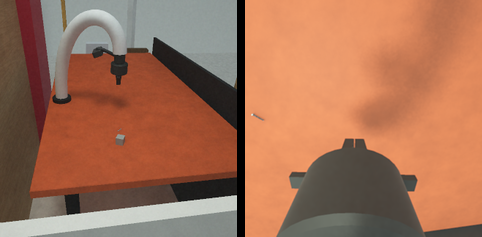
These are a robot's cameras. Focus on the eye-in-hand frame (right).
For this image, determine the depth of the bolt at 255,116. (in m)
0.239 metres

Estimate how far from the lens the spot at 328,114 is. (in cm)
25.6 centimetres

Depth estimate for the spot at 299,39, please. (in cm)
20.3 centimetres

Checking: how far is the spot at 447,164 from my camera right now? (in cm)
33.3 centimetres

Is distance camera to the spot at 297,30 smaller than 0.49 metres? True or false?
true

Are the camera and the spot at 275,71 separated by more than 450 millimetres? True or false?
false

